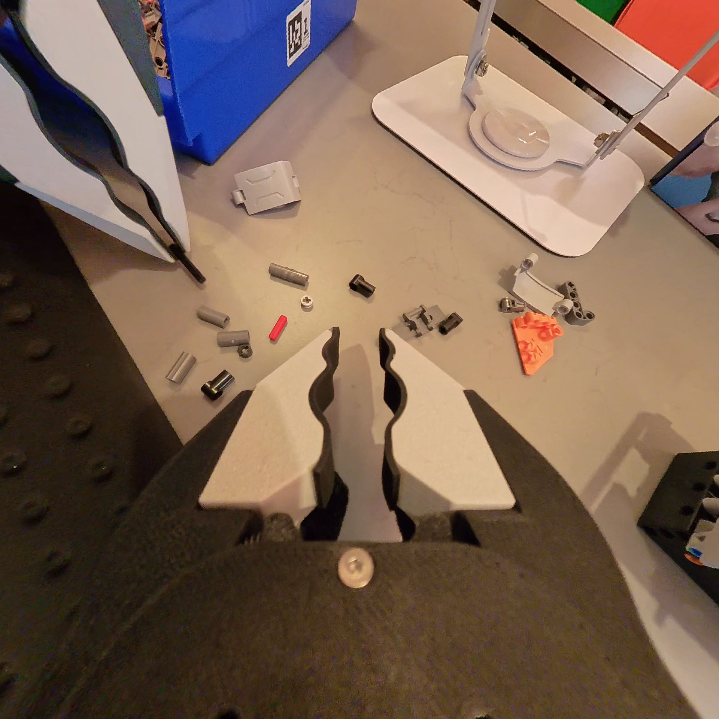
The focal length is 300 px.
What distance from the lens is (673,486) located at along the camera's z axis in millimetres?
166

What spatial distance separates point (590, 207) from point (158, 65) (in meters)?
0.359

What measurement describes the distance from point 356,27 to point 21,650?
1.646ft

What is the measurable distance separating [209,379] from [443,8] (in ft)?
1.638

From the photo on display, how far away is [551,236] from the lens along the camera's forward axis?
23.5cm

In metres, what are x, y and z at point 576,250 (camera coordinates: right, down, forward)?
(0.168, -0.085, 0.234)

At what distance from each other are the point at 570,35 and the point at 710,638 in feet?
1.949

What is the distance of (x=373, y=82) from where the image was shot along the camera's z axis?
282 mm

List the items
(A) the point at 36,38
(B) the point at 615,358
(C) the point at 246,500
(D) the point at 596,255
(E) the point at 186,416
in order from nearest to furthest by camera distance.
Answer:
(C) the point at 246,500, (A) the point at 36,38, (E) the point at 186,416, (B) the point at 615,358, (D) the point at 596,255

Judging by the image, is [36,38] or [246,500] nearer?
[246,500]

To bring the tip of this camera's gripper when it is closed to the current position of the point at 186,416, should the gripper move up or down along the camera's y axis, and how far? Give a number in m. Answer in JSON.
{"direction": "down", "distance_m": 0.044}

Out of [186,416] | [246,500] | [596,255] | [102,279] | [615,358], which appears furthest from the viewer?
[596,255]

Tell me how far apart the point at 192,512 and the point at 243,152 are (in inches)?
10.09

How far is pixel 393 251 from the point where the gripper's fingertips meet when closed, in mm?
89

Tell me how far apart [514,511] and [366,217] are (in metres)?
0.210

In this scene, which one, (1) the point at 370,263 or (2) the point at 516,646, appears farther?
(1) the point at 370,263

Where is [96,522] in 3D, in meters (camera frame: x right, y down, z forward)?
(-0.102, 0.063, 0.117)

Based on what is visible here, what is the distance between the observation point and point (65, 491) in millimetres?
119

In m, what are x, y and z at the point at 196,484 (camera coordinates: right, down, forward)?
(-0.036, 0.027, 0.066)

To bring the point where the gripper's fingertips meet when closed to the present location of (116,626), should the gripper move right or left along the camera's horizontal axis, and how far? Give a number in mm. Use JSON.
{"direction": "left", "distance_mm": 37}

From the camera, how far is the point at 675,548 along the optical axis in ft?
0.500

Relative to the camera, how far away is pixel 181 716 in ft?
0.118

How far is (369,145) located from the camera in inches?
9.83

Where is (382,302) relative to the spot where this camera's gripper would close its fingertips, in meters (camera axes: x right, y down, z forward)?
(0.015, -0.022, 0.044)

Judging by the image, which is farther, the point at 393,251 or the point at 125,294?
the point at 393,251

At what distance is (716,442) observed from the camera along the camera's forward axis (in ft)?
0.626

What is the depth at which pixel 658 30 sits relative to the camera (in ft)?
3.356
